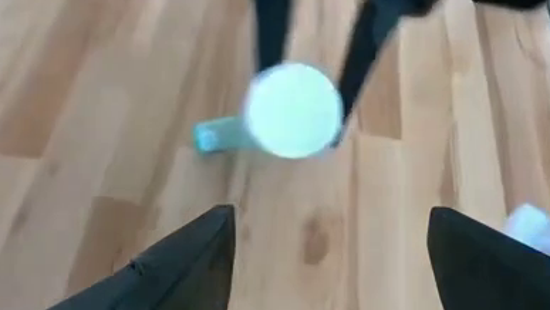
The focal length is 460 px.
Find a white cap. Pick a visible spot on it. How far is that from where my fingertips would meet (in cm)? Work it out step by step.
Where the fingertips would meet: at (341, 229), depth: about 11.0 cm
White cap: at (293, 101), depth: about 13.3 cm
Ahead = object depth - fingertip depth = 13.3 - 11.0 = 2.3 cm
Right of the fingertips: about -1.2 cm
Down from the fingertips: about -3.3 cm
Straight-line distance = sqrt(ahead^2 + right^2 + down^2) = sqrt(2.3^2 + (-1.2)^2 + (-3.3)^2) = 4.2 cm
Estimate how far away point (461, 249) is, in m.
0.090
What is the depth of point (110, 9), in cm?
39.3
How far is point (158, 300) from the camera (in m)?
0.062
